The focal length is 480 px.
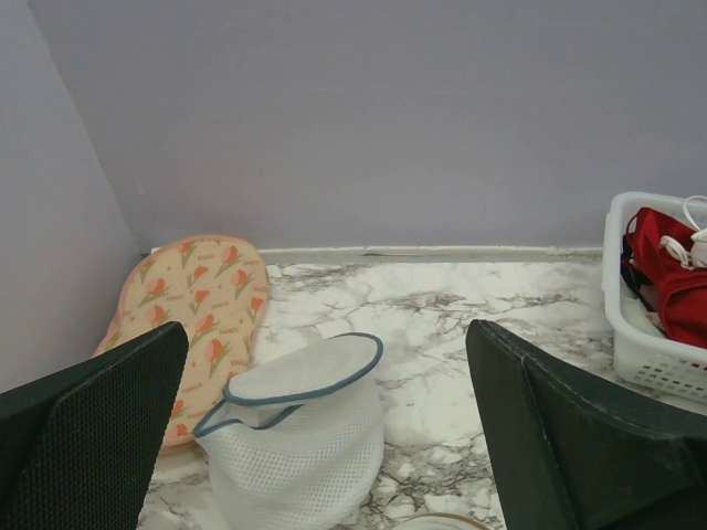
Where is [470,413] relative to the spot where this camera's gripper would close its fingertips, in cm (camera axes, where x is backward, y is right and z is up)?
(-34.8, 13.0, -13.4)

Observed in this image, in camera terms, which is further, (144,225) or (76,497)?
(144,225)

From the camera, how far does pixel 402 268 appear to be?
67.2 centimetres

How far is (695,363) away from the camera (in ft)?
1.434

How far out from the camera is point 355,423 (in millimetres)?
429

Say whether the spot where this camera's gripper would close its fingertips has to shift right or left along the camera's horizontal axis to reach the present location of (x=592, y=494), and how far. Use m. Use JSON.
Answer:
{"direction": "right", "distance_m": 0.046}

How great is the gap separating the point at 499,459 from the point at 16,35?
0.607 meters

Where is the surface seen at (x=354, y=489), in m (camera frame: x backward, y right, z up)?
(-0.409, 0.000, -0.194)

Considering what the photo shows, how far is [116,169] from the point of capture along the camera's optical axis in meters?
0.641

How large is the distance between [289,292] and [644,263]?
16.72 inches

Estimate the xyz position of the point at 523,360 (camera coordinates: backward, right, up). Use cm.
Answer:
(-10.6, 3.7, -2.1)

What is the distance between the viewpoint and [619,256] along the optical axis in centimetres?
51.9

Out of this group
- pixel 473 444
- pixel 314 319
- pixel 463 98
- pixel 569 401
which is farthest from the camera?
pixel 314 319

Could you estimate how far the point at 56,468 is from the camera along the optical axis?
0.081 m

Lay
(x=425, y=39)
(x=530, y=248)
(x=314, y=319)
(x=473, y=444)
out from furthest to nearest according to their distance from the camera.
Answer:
(x=530, y=248) → (x=314, y=319) → (x=425, y=39) → (x=473, y=444)

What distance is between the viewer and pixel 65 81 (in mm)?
563

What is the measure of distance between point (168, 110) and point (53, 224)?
0.189 m

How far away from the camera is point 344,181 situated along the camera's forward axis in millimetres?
644

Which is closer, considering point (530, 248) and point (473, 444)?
point (473, 444)

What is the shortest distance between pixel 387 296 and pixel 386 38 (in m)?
0.309

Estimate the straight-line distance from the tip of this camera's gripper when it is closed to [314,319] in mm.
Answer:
460

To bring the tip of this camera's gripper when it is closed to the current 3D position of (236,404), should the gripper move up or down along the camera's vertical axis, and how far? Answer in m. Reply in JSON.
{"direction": "down", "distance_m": 0.104}

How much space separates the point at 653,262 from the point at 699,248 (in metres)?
0.054

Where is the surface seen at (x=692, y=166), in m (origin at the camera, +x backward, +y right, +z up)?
(-0.609, 0.431, 0.126)

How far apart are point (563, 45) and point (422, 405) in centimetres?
41.6

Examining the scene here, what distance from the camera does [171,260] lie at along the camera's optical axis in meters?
0.644

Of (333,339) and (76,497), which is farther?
(333,339)
